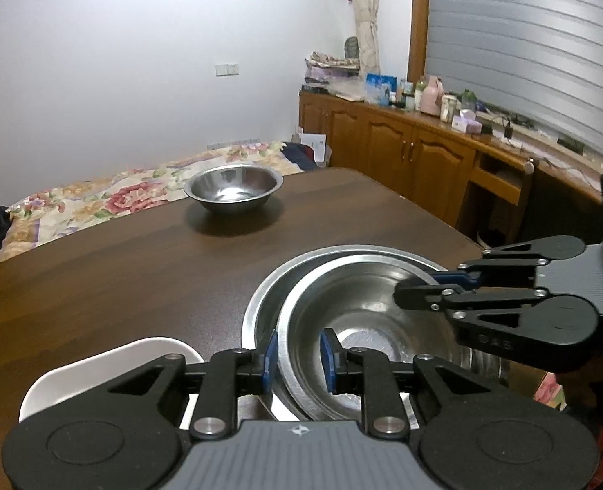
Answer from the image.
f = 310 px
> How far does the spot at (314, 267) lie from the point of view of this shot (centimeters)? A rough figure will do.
20 cm
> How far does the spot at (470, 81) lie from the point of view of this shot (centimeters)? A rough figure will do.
144 cm
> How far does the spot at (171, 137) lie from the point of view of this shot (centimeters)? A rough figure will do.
194 cm
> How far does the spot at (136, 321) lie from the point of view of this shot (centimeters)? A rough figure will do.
23 cm
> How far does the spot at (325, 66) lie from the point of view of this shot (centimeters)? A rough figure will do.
195 cm
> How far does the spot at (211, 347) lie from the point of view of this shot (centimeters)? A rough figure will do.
22 cm
